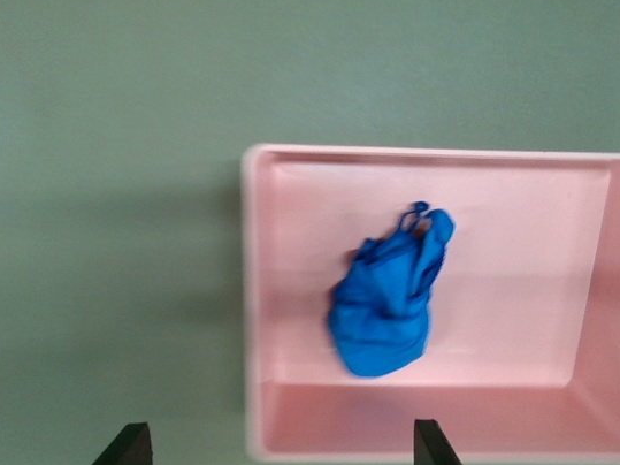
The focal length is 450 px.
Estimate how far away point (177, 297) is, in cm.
41.4
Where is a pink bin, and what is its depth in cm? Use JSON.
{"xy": [545, 365], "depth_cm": 43.5}
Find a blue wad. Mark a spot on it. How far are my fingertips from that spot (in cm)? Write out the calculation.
Where the fingertips would meet: at (282, 428), depth ≈ 16.4 cm
Blue wad: at (380, 311), depth ≈ 38.8 cm
Ahead = object depth - fingertip depth = 38.8 - 16.4 = 22.4 cm
Right of the fingertips ≈ 7.0 cm
Down from the fingertips ≈ -2.1 cm
Total distance = sqrt(ahead^2 + right^2 + down^2) = sqrt(22.4^2 + 7.0^2 + (-2.1)^2) = 23.6 cm
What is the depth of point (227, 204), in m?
0.391
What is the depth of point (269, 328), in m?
0.421
